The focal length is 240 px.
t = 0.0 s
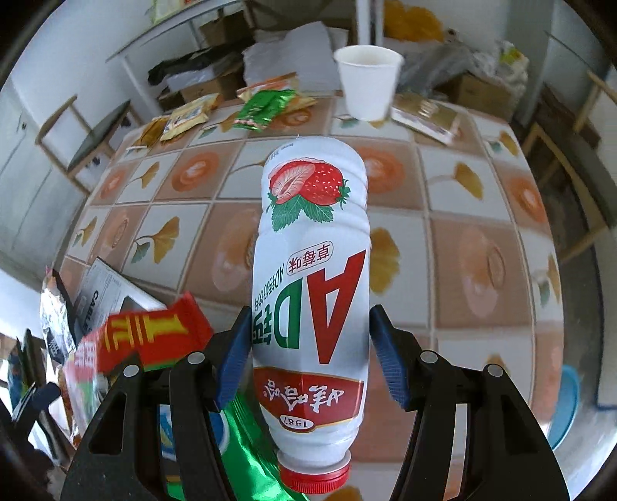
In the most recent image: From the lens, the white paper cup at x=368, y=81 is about 0.182 m away.
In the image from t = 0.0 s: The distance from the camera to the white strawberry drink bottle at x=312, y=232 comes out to 0.106 m.
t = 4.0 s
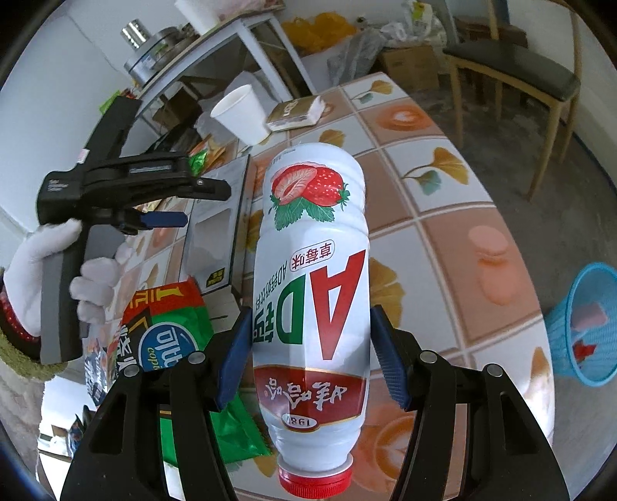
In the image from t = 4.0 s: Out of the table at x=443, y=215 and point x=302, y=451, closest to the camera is point x=302, y=451.
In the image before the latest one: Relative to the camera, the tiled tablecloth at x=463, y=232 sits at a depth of 0.177 m.
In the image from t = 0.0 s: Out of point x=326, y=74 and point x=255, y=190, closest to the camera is point x=255, y=190.
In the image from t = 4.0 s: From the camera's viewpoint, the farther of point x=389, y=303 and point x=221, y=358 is point x=389, y=303.
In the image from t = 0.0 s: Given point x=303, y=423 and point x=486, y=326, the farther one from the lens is point x=486, y=326.
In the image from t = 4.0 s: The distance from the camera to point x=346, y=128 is 0.277 m.
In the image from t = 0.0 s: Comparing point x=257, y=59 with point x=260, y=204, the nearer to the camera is point x=260, y=204.
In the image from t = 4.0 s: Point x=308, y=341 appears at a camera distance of 0.091 m.
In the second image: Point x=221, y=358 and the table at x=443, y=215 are 0.183 m apart.
